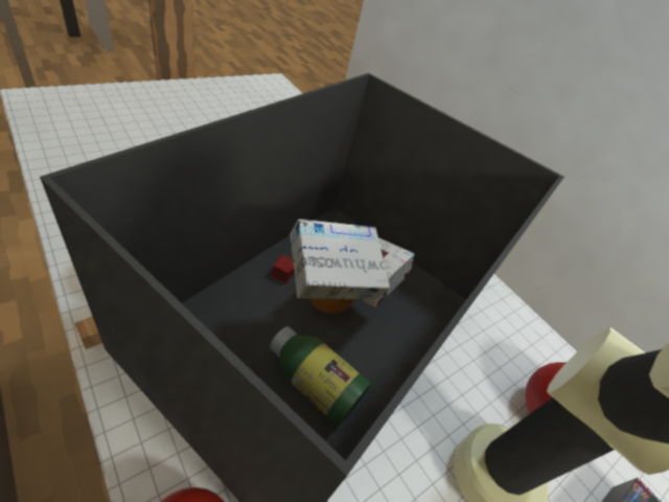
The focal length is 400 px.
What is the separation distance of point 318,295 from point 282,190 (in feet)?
0.596

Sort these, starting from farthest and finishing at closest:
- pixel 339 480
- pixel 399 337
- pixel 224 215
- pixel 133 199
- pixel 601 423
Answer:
pixel 399 337, pixel 224 215, pixel 133 199, pixel 601 423, pixel 339 480

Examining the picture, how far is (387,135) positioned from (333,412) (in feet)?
1.127

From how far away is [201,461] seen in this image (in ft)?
1.183

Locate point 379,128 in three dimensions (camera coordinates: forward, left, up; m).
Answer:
(0.523, -0.060, 0.161)

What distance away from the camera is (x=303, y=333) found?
18.61 inches

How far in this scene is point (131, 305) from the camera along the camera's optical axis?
0.874ft

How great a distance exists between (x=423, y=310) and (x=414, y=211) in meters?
0.135

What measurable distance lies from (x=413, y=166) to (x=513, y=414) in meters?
0.321

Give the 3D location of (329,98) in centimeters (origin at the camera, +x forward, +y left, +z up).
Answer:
(45.9, 0.5, 17.5)

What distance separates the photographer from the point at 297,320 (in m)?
0.483

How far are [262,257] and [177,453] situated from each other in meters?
0.254

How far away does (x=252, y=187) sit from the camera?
44.2cm

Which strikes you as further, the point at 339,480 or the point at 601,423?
the point at 601,423

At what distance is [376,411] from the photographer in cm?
42.5

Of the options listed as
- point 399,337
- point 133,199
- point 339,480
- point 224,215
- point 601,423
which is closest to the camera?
point 339,480

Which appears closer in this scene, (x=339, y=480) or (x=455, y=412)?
(x=339, y=480)

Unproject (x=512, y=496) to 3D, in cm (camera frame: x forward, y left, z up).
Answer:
(36.3, -16.2, -22.3)

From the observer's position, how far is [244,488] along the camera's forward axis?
311 mm

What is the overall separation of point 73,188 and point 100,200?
0.078 ft

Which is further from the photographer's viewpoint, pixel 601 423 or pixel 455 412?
pixel 455 412

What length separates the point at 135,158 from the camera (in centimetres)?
30.2

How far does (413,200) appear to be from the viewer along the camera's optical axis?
54.4 cm
